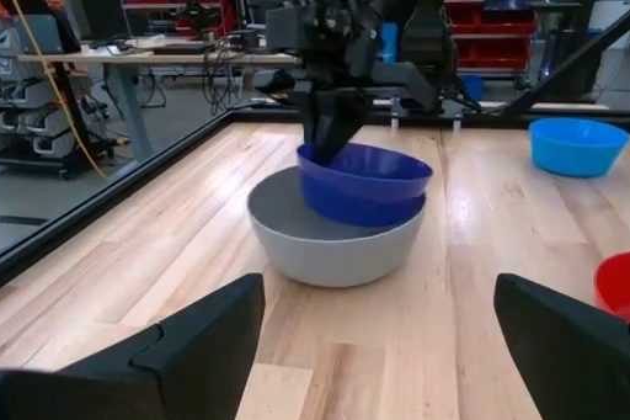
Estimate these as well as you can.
the larger grey bowl seen at <334, 251> L-R distance from jaws: left by 2.0 cm
remaining fingertip advance to the larger grey bowl seen at <334, 251>: 17.6 cm
